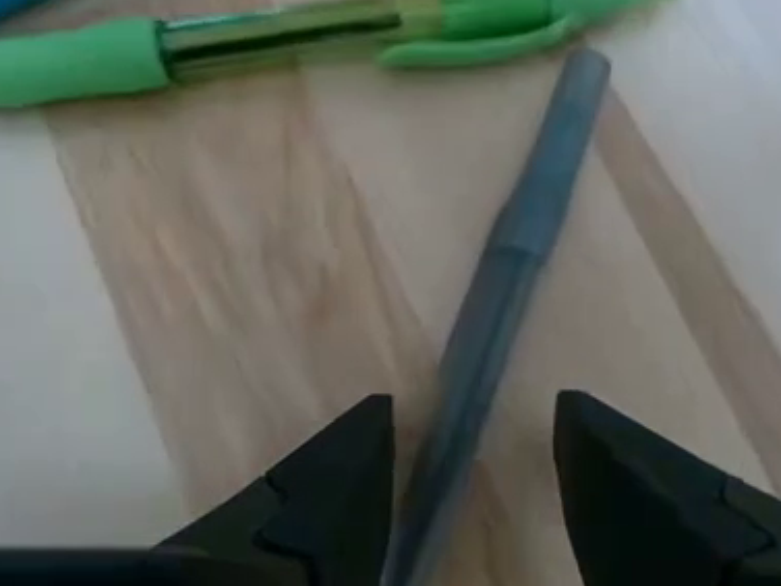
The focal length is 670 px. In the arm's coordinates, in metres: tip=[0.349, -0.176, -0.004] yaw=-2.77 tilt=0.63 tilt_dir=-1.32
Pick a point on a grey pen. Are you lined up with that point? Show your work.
Grey pen: pixel (506, 284)
Going straight down, the gripper lands at: (476, 427)
Gap right in the image ≈ 0.005 m
Gap up in the image ≈ 0.025 m
Image right, in the arm's axes = (cos(yaw), sin(yaw)) = (cos(-2.77), sin(-2.77)) = (-0.932, -0.363)
Image up, in the arm's axes = (-sin(yaw), cos(yaw)) = (0.363, -0.932)
Move = gap right * image right + gap up * image up = 0.005 * (-0.932, -0.363) + 0.025 * (0.363, -0.932) = (0.004, -0.025) m
Goal = tip + move = (0.349, -0.176) + (0.004, -0.025) = (0.353, -0.201) m
Length of the move = sqrt(0.004^2 + (-0.025)^2) = 0.025 m
Lined up (within 0.02 m)? 0.025 >= 0.02, so no
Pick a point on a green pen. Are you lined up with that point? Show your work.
Green pen: pixel (286, 44)
Going straight down, the gripper lands at: (476, 427)
Gap right in the image ≈ -0.034 m
Gap up in the image ≈ 0.067 m
Image right, in the arm's axes = (cos(yaw), sin(yaw)) = (cos(-2.77), sin(-2.77)) = (-0.932, -0.363)
Image up, in the arm's axes = (-sin(yaw), cos(yaw)) = (0.363, -0.932)
Move = gap right * image right + gap up * image up = -0.034 * (-0.932, -0.363) + 0.067 * (0.363, -0.932) = (0.056, -0.050) m
Goal = tip + move = (0.349, -0.176) + (0.056, -0.050) = (0.405, -0.226) m
Length of the move = sqrt(0.056^2 + (-0.050)^2) = 0.075 m
Lined up (within 0.02 m)? 0.075 >= 0.02, so no
